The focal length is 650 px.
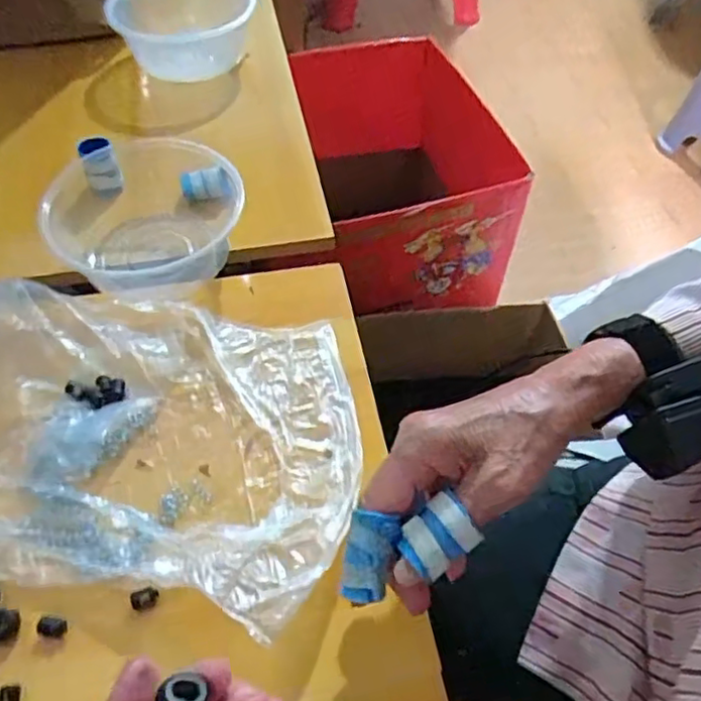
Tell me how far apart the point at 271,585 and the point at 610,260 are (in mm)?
1069

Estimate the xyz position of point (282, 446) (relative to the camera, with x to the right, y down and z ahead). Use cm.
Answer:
(-4.3, 6.1, 41.2)

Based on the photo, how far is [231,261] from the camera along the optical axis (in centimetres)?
52.3

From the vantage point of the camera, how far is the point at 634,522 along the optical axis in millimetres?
406

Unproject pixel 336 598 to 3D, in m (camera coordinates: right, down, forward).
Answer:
(-0.008, 0.139, 0.361)

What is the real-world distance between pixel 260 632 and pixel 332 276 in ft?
0.901

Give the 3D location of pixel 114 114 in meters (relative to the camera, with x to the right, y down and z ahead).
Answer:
(-0.233, -0.233, 0.638)

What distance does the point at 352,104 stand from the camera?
1.044 meters

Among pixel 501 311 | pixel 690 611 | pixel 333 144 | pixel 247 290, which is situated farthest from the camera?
pixel 333 144

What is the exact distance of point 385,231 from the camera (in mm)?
770

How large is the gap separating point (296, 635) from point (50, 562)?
14.2 centimetres

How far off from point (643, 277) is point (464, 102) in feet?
1.528

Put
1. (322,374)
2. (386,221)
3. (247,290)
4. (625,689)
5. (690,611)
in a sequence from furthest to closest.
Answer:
1. (386,221)
2. (247,290)
3. (322,374)
4. (625,689)
5. (690,611)

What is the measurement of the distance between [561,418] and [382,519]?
9.5 cm

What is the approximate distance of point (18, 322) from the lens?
41.5 centimetres

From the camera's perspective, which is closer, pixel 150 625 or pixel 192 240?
pixel 150 625

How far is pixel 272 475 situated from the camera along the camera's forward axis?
0.401m

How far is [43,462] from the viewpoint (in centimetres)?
38.5

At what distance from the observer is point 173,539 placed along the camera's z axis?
358 millimetres

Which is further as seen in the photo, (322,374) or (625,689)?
(322,374)

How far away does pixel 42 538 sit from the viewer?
1.196ft

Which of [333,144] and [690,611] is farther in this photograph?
[333,144]

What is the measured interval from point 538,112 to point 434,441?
166.7 centimetres
